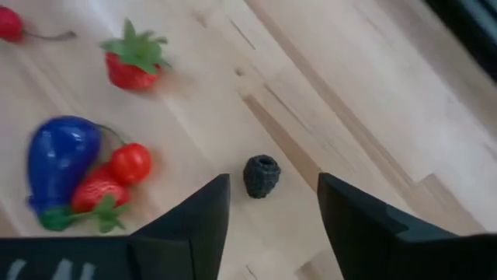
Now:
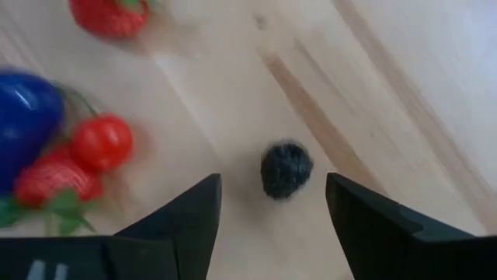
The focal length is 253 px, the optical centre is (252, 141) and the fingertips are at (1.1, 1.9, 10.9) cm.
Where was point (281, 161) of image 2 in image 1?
[256, 168]
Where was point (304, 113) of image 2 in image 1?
[272, 133]
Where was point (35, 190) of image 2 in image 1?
[86, 200]
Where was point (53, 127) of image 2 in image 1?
[94, 155]
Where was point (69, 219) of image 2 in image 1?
[108, 221]
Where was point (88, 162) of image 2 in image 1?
[120, 178]
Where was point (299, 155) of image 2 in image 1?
[269, 164]
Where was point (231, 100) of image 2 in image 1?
[220, 127]
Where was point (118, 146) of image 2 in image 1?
[141, 166]
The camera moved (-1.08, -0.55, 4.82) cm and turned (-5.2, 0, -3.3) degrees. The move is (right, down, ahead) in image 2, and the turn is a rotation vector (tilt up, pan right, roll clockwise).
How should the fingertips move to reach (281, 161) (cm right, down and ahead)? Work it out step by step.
Match in image 1: (256, 168)
Lens distortion: small
Corrected for the turn = (256, 168) rotated by (5.2, 0, 3.3) degrees = (255, 145)
Disparity in x = 255 − 281 = -26 px
Pixels from centre = 255 − 252 = 3 px
Depth = (focal length × move right − pixels from centre × move ahead) ÷ disparity = (253 × (-1.08) − 3 × 4.82) ÷ (-26) = (-273.24 − 14.46) ÷ (-26) = -287.7 ÷ (-26) = 11.1 cm
Right of the camera = (x − centre x) × depth ÷ focal length = (281 − 252) × 11.1 ÷ 253 = 1.3 cm
Down from the camera = (y − centre y) × depth ÷ focal length = (161 − 141) × 11.1 ÷ 253 = 0.9 cm
Offset = (right, down, depth) − fingertips = (1.3, 0.9, 11.1) − (1.1, 1.9, 10.9) = (0.2, -1.0, 0.2) cm
Is that point where the fingertips would close? maybe
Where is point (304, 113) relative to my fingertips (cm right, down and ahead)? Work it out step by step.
Match in image 1: (272, 133)
Lens distortion: small
Corrected for the turn = (272, 133) rotated by (5.2, 0, 3.3) degrees = (273, 111)
Disparity in x = 273 − 304 = -31 px
Pixels from centre = 273 − 252 = 21 px
Depth = (focal length × move right − pixels from centre × move ahead) ÷ disparity = (253 × (-1.08) − 21 × 4.82) ÷ (-31) = (-273.24 − 101.22) ÷ (-31) = -374.46 ÷ (-31) = 12.1 cm
Right of the camera = (x − centre x) × depth ÷ focal length = (304 − 252) × 12.1 ÷ 253 = 2.5 cm
Down from the camera = (y − centre y) × depth ÷ focal length = (113 − 141) × 12.1 ÷ 253 = -1.3 cm
Offset = (right, down, depth) − fingertips = (2.5, -1.3, 12.1) − (1.1, 1.9, 10.9) = (1.4, -3.2, 1.2) cm
Is that point where the fingertips would close? no
